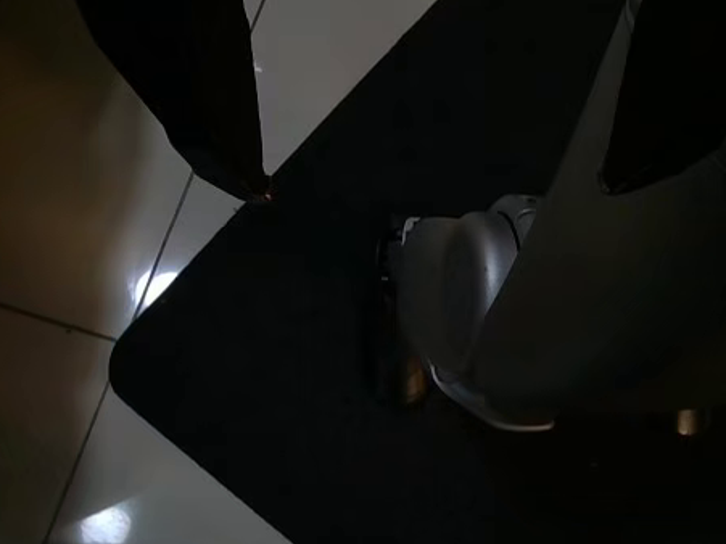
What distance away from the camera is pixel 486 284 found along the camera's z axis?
0.26m

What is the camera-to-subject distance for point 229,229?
60.6cm

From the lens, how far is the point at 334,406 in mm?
594

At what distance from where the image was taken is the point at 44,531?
55.5 centimetres
